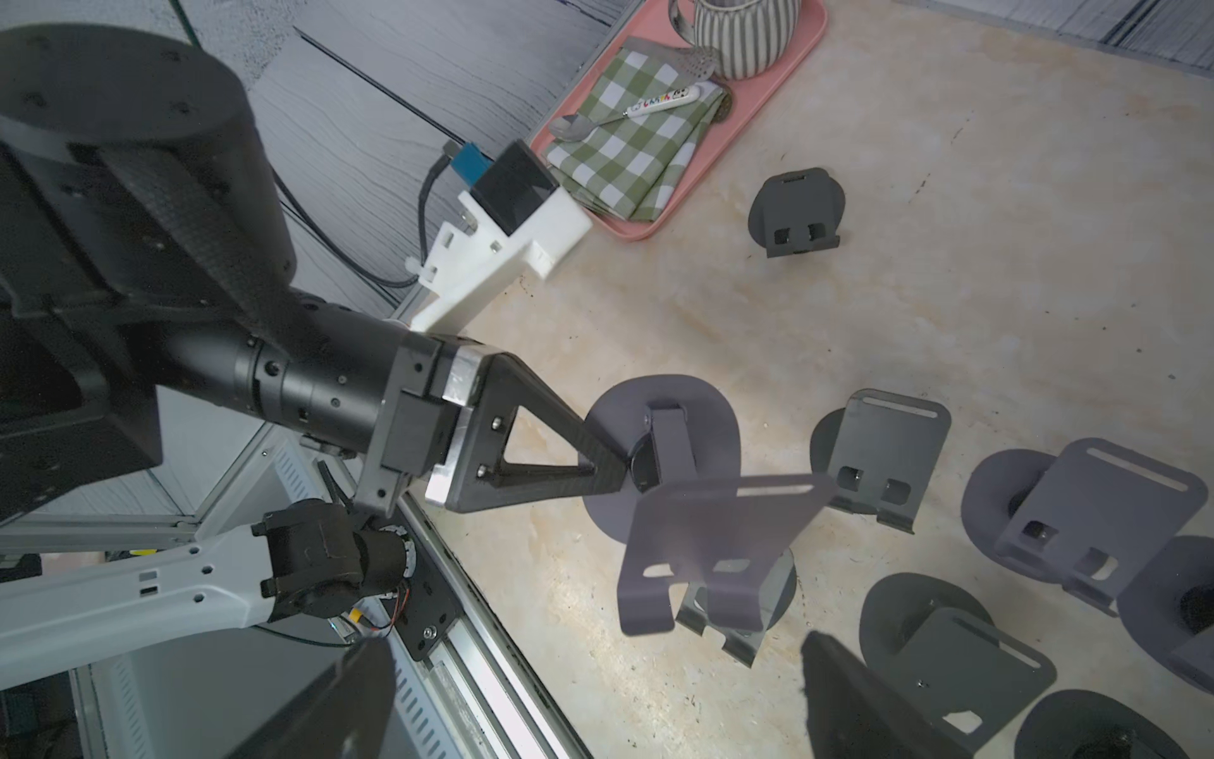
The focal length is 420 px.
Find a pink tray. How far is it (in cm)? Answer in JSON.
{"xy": [811, 30], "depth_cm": 43.6}
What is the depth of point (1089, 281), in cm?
31.9
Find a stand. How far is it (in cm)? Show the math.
Position in the image: (879, 441)
Edge pixels: (814, 430), (932, 471)
Apparent size = √((932 − 814)² + (471 − 430)²) = 125 px
Physical size ≈ 9.1 cm
Depth = focal length × physical size / apparent size = 420 × 9.1 / 125 = 30.6 cm
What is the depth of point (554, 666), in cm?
39.8
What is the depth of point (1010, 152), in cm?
35.7
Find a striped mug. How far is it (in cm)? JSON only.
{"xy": [743, 30], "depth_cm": 40.5}
